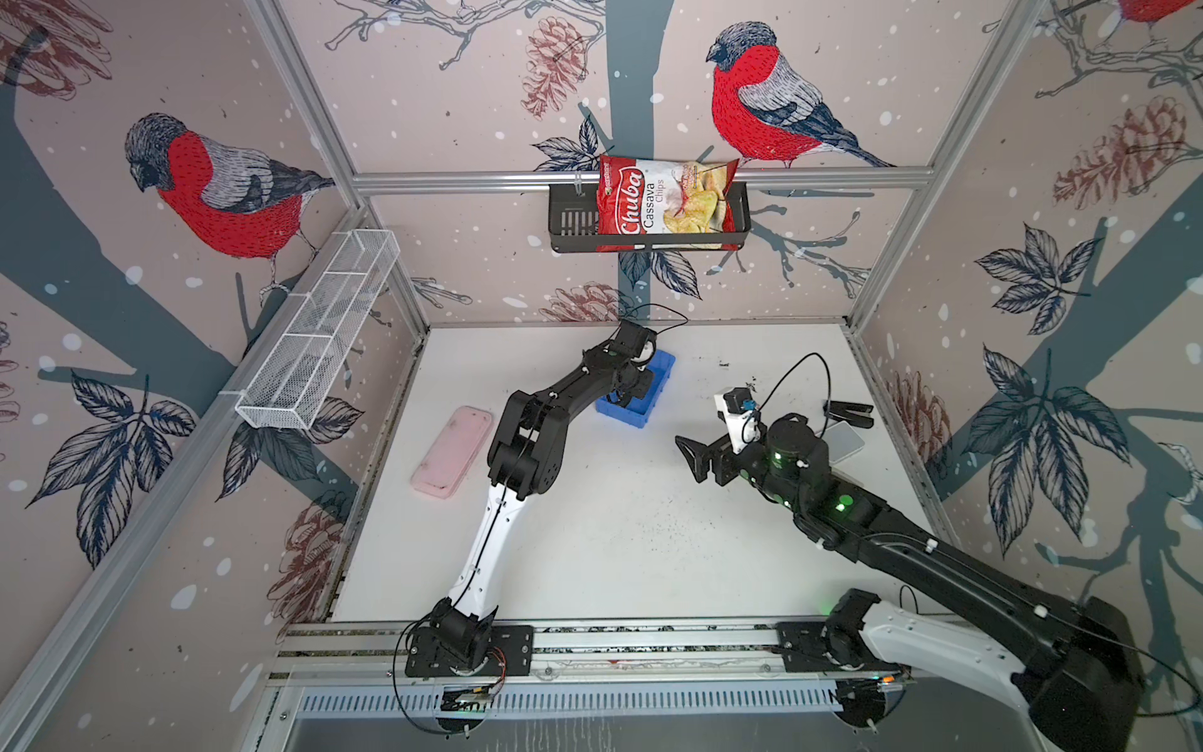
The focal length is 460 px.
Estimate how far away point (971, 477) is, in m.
0.876
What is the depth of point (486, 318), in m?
1.270
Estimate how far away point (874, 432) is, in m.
1.016
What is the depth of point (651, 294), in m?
1.210
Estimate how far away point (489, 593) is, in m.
0.646
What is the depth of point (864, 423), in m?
1.007
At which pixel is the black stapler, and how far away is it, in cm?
(853, 413), 102.1 cm
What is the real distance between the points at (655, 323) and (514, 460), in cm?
72.9
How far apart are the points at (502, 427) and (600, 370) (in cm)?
19.8
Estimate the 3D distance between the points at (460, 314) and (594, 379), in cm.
65.4
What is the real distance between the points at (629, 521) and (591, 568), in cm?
11.4
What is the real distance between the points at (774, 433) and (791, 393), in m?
0.542
